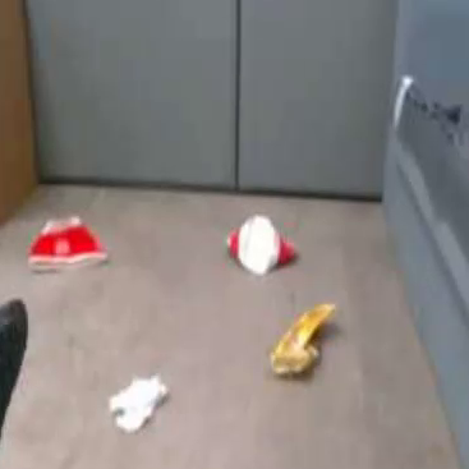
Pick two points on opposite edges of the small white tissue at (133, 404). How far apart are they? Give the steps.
Physical size: about 8.8 cm
Edge pixels: (116, 422), (160, 378)
Size in pixels = sqrt((160 - 116)^2 + (422 - 378)^2) = 62 px
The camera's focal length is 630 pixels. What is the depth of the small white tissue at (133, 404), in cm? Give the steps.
Distance from the camera = focal length * physical size / size in pixels = 630 * 8.8 / 62 = 89.4 cm
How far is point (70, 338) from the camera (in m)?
1.082
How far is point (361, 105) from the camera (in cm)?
165.9
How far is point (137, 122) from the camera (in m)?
1.718
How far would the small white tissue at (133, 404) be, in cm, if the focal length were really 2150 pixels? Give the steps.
Distance from the camera = focal length * physical size / size in pixels = 2150 * 8.8 / 62 = 305.2 cm
